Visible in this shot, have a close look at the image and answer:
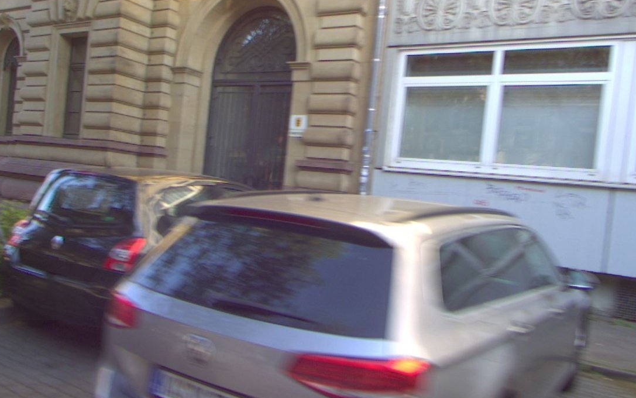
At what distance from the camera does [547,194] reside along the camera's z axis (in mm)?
8132

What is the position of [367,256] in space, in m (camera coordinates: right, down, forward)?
(0.19, 0.21, 2.17)

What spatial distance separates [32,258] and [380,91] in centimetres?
638

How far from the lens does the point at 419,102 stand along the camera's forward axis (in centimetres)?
961

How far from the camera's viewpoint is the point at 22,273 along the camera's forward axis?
15.4 feet

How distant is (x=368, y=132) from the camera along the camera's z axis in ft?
31.1

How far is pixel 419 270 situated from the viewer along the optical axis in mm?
2257

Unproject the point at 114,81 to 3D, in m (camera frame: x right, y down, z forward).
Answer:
(-4.03, -2.24, 11.35)

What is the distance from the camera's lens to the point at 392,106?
31.3ft

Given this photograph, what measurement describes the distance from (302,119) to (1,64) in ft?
30.7

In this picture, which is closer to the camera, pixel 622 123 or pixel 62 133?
pixel 622 123

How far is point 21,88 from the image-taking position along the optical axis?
1358cm

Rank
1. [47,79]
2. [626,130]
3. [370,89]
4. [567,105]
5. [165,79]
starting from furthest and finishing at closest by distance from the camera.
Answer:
1. [47,79]
2. [165,79]
3. [370,89]
4. [567,105]
5. [626,130]

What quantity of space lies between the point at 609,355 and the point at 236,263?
16.6 ft

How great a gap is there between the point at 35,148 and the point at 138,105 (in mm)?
2715

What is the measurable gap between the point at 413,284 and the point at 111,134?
34.0 ft

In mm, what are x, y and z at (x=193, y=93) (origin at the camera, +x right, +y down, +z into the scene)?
(-2579, -2096, 11963)

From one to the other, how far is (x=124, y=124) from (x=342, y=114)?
4.70 meters

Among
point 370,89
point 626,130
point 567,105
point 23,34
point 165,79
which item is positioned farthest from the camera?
point 23,34

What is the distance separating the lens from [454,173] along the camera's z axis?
8.98 metres

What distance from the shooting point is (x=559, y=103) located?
8.45 meters

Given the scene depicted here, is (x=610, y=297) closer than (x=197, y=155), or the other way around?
(x=610, y=297)

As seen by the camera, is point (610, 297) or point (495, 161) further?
point (495, 161)
